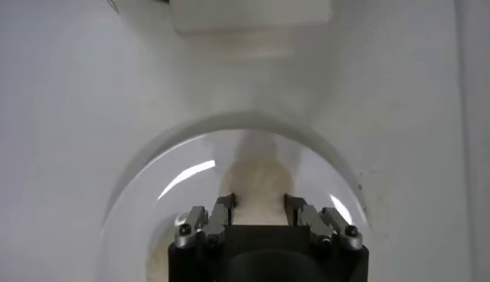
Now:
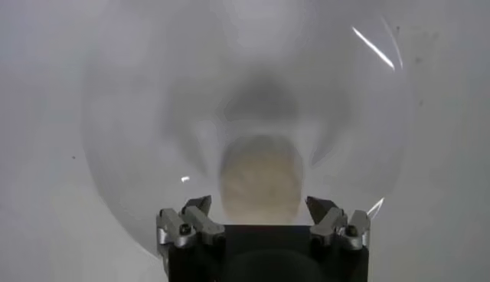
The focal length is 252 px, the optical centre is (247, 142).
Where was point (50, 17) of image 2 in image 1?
[76, 185]
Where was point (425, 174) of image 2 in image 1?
out of view
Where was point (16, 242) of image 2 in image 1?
out of view
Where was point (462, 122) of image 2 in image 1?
[416, 248]
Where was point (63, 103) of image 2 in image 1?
[82, 252]
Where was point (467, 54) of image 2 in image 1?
[413, 192]
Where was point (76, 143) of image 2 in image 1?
out of view
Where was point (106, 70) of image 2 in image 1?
[118, 232]
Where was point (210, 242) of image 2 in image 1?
on the gripper
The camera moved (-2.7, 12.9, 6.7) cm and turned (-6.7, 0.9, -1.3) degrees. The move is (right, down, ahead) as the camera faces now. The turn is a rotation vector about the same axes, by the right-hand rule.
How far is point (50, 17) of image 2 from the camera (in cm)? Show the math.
In image 1: (76, 185)
Lens distortion: small
With the camera's turn undone = (76, 185) rotated by (6.7, -0.9, 1.3) degrees = (72, 152)
Disparity in y = 152 - 17 = 135 px
Pixels from centre = 152 - 142 = 10 px
Depth = (focal length * move down - pixels from centre * move ahead) / disparity = (252 * 12.9 - 10 * 6.7) / 135 = (3250.8 - 67) / 135 = 3183.8 / 135 = 23.6 cm
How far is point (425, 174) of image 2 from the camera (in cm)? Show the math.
In image 1: out of view, so can't triangulate
Estimated depth ~ 27.9 cm
